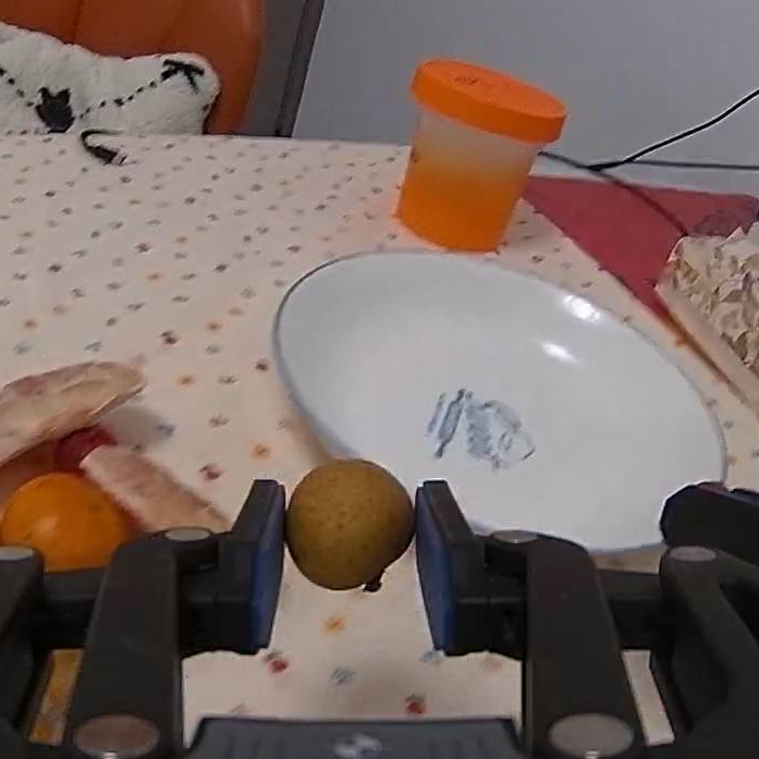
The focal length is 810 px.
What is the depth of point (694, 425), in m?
0.347
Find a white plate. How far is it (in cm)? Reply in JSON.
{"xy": [418, 333], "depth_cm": 39.6}
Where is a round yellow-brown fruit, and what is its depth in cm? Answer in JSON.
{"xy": [350, 518], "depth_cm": 13.6}
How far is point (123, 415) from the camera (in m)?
0.311
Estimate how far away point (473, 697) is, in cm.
23.8
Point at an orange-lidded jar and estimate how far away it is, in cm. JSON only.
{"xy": [478, 154], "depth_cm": 48.9}
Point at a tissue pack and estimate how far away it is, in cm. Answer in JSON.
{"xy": [756, 311], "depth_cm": 44.2}
